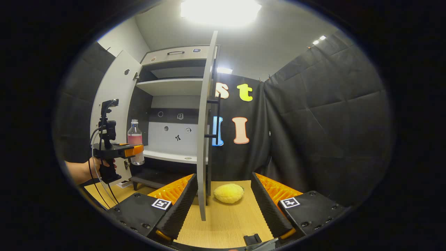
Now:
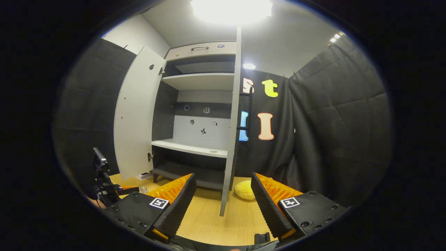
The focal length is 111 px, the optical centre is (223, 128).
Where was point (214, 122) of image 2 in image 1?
[188, 128]
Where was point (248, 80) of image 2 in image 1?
[223, 84]
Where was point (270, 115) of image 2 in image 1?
[245, 119]
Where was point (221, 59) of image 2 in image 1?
[196, 64]
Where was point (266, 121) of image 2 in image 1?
[240, 125]
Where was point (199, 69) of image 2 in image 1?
[174, 74]
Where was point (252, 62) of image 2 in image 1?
[229, 67]
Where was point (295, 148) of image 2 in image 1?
[272, 150]
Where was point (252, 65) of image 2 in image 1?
[228, 69]
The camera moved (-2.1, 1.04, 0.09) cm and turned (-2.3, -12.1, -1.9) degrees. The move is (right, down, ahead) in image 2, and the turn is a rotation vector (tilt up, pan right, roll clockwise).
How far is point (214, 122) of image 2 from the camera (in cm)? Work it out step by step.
In image 1: (188, 128)
Lens distortion: small
With the camera's turn undone = (188, 128) rotated by (2.3, 12.1, 1.9) degrees = (213, 123)
Parallax in x = 213 - 214 = -1 px, too small to triangulate
Depth by eye ≈ 81.8 cm
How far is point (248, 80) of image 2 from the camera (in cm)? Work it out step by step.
In image 1: (223, 84)
Lens distortion: too large to triangulate
Depth by eye ≈ 113.3 cm
